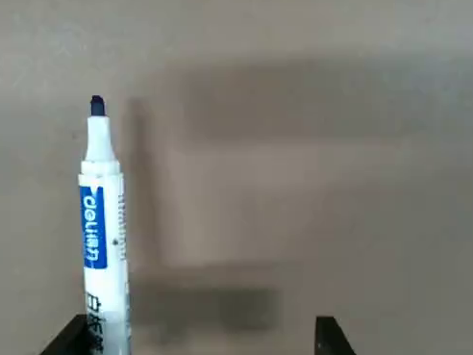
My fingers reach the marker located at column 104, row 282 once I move 3 cm left, 3 cm up and 3 cm back.
